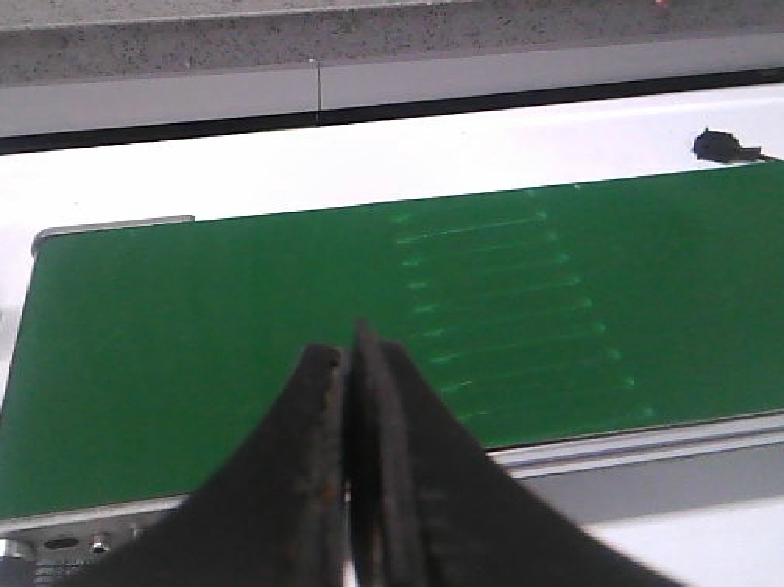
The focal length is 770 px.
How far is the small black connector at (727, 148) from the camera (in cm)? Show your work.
Actual size ≈ 5.1 cm
Edges: (693, 142), (768, 156)
Size in pixels = √((768 − 693)² + (156 − 142)²) = 76 px
Distance from the camera = focal length × actual size ÷ size in pixels = 770 × 5.1 ÷ 76 = 51.7 cm
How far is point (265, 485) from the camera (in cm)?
7.3
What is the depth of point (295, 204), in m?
0.51
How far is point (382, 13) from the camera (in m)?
0.51
